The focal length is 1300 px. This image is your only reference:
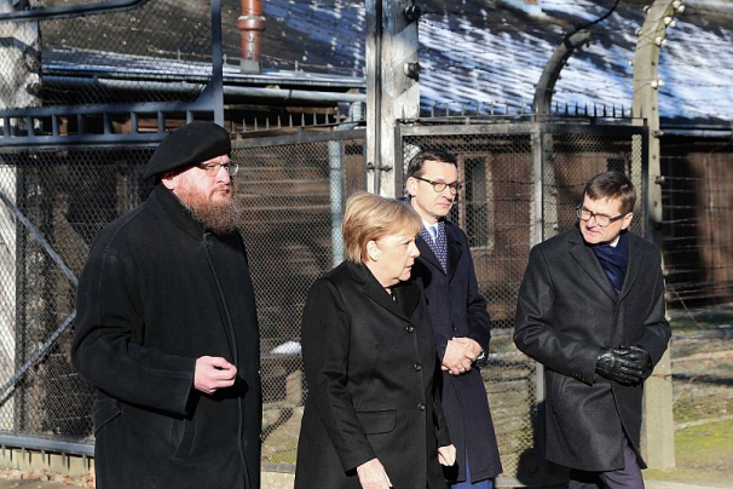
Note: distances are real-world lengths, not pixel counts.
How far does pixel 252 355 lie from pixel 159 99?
809 centimetres

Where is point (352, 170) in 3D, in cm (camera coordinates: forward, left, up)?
(1421, 15, 81)

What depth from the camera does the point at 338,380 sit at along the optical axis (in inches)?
177

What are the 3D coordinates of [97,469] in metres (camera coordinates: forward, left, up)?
(4.22, 0.87, -0.73)

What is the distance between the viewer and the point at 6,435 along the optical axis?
359 inches

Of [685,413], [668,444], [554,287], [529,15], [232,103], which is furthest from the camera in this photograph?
[529,15]

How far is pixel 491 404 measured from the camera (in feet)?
35.4

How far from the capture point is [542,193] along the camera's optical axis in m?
8.11

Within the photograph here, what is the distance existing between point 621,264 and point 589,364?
0.49m

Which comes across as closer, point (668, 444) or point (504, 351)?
point (668, 444)

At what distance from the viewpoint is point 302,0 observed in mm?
19297

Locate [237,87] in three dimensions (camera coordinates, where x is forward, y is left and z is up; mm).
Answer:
(12883, 1276, 1551)

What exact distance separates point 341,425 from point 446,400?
46.2 inches

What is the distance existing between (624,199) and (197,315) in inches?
82.6

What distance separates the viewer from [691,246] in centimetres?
2060

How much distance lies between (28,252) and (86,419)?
1.28 meters

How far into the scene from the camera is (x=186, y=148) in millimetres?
4242

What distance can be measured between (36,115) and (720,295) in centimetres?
1394

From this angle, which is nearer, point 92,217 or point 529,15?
point 92,217

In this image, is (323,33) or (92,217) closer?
(92,217)

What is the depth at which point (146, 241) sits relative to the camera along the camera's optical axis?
4.19 meters

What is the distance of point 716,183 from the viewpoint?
68.8 ft

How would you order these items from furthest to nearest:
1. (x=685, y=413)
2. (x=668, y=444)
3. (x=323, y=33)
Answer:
(x=323, y=33)
(x=685, y=413)
(x=668, y=444)
